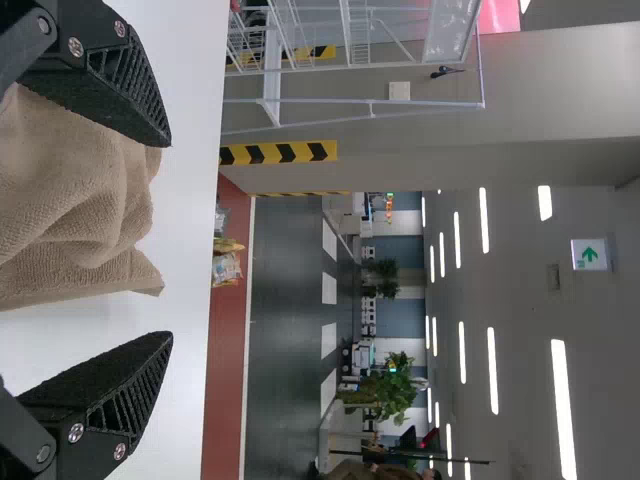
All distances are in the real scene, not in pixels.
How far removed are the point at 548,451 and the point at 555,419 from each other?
460 millimetres

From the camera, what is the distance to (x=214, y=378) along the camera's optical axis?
8.123 ft

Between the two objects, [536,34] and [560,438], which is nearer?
[536,34]

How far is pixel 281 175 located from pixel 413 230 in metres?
9.19

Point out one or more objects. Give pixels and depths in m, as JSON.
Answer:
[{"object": "towel", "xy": [75, 205], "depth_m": 0.235}]

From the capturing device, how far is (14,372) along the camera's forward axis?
10.88 inches

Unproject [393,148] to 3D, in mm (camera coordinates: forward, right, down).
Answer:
(2216, 387, -503)

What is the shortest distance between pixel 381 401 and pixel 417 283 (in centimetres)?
382.7

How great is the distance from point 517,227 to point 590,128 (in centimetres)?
304.4

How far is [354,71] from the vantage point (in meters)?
2.34

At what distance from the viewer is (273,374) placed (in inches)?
149.35

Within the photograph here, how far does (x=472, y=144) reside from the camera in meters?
2.14

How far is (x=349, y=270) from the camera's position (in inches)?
418.79

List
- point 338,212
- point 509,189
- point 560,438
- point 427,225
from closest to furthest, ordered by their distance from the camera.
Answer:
point 560,438 < point 509,189 < point 338,212 < point 427,225

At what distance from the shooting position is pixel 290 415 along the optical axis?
14.430 ft

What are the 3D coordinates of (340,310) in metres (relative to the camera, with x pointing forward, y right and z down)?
(9.139, 0.367, 1.691)

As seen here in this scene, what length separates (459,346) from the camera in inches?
338.36

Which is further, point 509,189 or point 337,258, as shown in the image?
point 337,258
